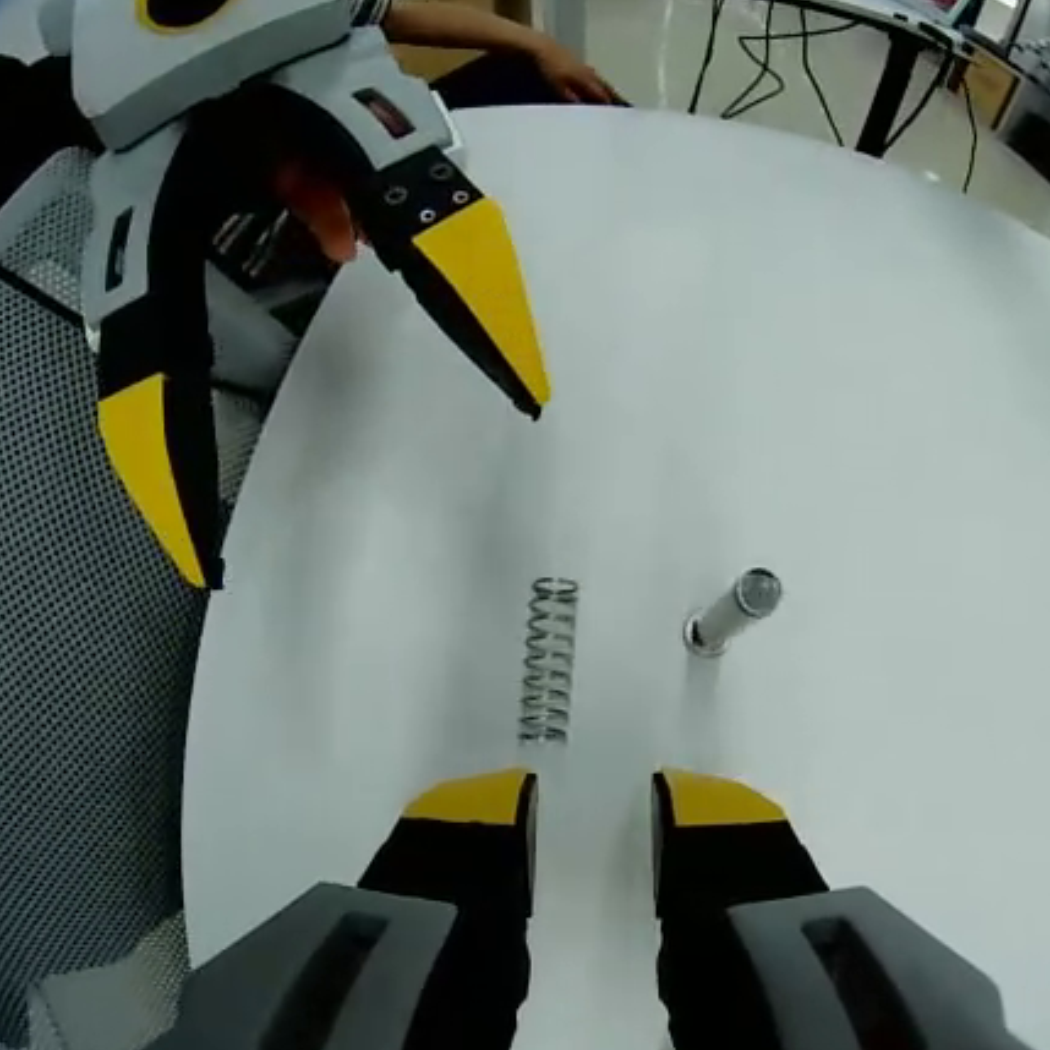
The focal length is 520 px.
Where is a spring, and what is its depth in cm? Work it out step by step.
Position in the image: (551, 608)
Endpoints: (542, 739), (554, 578)
Span in the image = √((554 − 542)² + (739 − 578)²) = 161 px
Real span ≈ 5.4 cm
Depth = focal length × real span ÷ span in the image = 520 × 5.4 ÷ 161 = 17.4 cm
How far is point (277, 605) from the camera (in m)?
0.175
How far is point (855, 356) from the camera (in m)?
0.214
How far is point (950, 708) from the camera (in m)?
0.158
